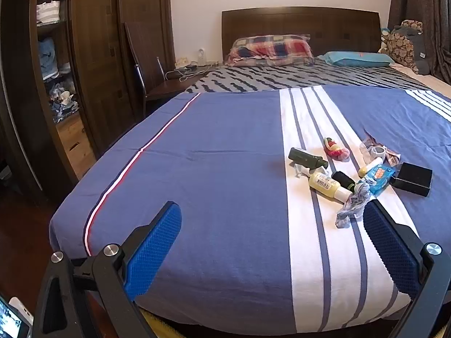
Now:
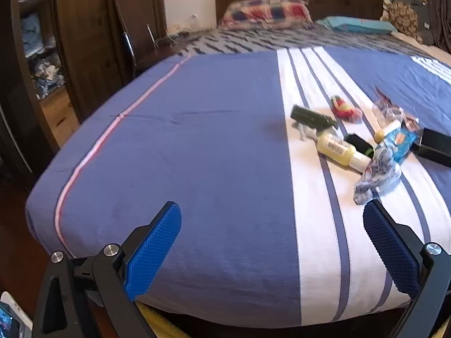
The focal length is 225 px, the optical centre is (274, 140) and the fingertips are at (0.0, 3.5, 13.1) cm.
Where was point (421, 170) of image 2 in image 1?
[396, 199]
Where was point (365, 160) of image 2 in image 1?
[347, 193]
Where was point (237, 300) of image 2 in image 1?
[242, 300]
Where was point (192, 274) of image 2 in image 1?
[208, 279]
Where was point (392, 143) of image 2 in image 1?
[372, 178]
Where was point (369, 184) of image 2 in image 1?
[348, 212]
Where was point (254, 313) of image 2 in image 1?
[256, 312]
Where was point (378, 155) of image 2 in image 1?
[358, 189]
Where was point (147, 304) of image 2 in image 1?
[158, 314]
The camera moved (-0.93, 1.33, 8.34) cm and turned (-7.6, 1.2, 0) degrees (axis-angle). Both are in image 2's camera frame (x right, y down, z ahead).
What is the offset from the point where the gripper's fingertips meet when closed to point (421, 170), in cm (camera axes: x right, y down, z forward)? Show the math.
In image 1: (396, 199)
Lens distortion: too large to triangulate
Depth ≈ 27.9 cm
Right of the camera ≈ 21.9 cm
Down from the camera ≈ 4.5 cm
Offset = (right, down, depth) - fingertips = (21.9, 4.5, 27.9) - (0.0, 3.5, 13.1) = (21.9, 1.0, 14.8) cm
If I closed now, would that point be between the fingertips? no
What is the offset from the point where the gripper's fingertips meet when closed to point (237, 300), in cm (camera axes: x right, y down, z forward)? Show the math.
In image 1: (242, 300)
Lens distortion: too large to triangulate
Depth ≈ 19.8 cm
Right of the camera ≈ -4.1 cm
Down from the camera ≈ 17.6 cm
Offset = (right, down, depth) - fingertips = (-4.1, 17.6, 19.8) - (0.0, 3.5, 13.1) = (-4.1, 14.1, 6.7) cm
If I closed now, would that point be between the fingertips? no
